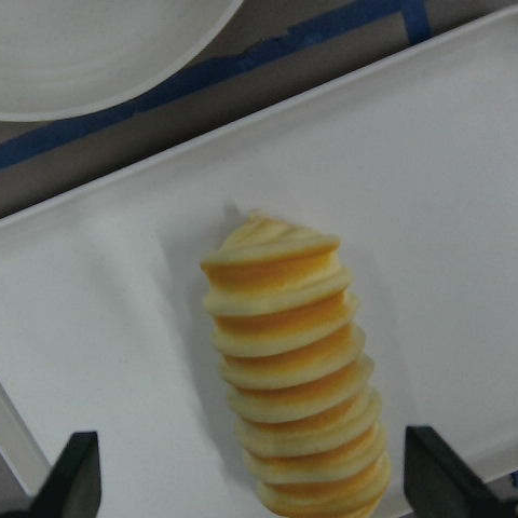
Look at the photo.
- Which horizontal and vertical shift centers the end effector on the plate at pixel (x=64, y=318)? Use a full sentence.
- Lining the jaws up with the plate at pixel (x=64, y=318) requires a translation of 8.1 centimetres left and 2.1 centimetres up.
